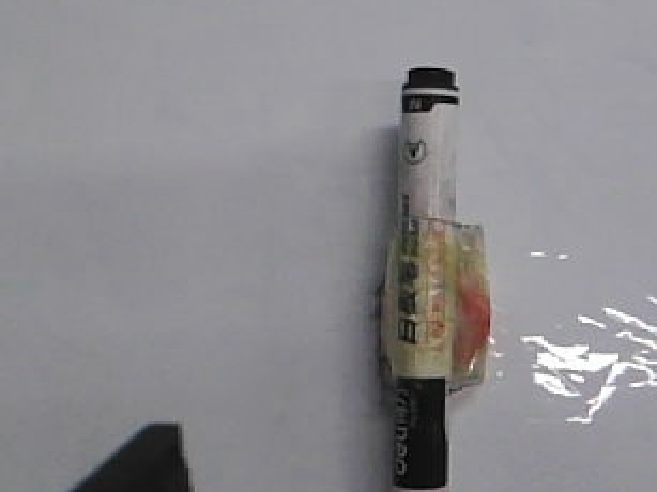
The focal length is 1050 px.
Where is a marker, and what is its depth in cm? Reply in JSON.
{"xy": [426, 187], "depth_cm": 26.8}
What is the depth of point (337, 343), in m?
0.291
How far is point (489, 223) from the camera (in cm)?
29.6
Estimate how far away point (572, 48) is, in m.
0.301
